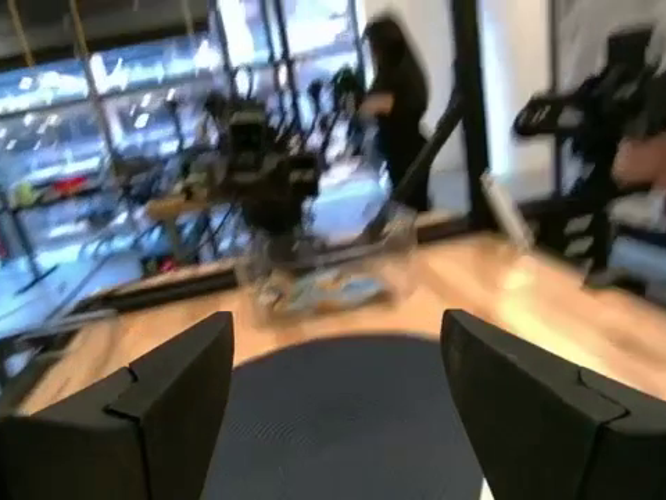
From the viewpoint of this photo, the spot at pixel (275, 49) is 3.963 meters away.
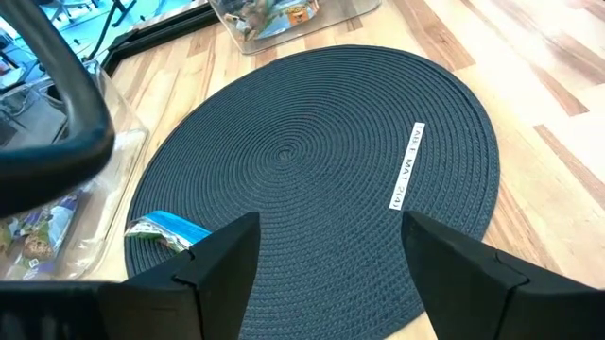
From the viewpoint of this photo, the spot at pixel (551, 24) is 0.325 meters away.
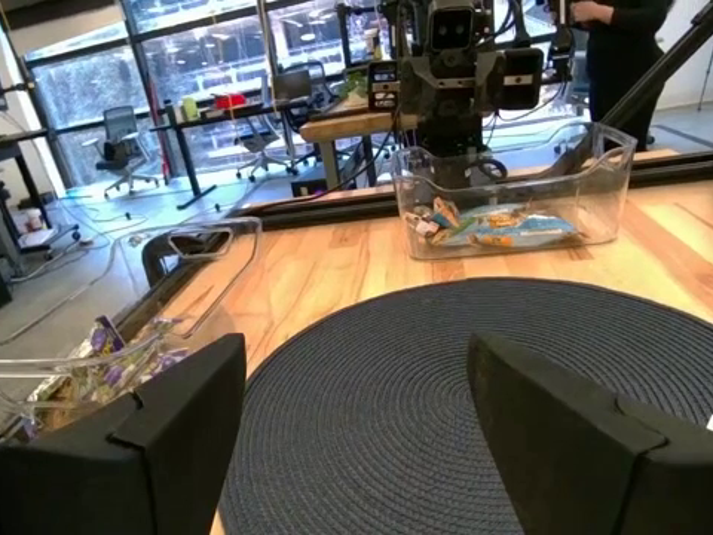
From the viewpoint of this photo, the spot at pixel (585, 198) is 0.537 meters away.
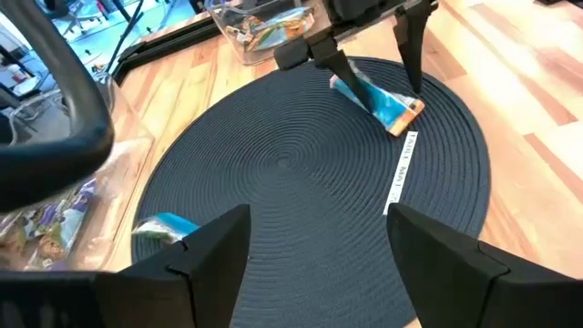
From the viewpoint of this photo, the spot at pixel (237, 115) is 0.417 meters away.
